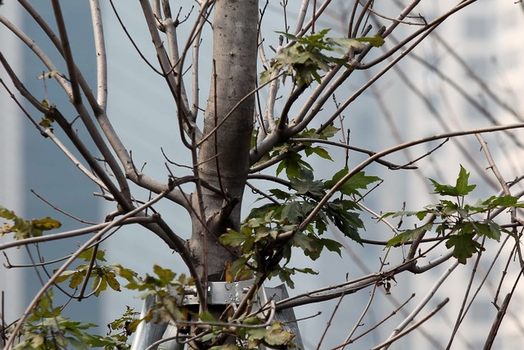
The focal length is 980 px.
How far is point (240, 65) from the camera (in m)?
2.292
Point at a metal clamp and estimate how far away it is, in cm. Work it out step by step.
Pixel: (220, 293)
Opposite edges: (183, 299), (254, 282)
Span in pixels = sqrt((254 - 183)**2 + (299 - 282)**2) = 73 px
Actual span ~ 16.0 cm
Depth = focal length * actual span / span in pixels = 980 * 16.0 / 73 = 214.8 cm
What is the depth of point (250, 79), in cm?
230.9
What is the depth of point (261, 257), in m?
2.066
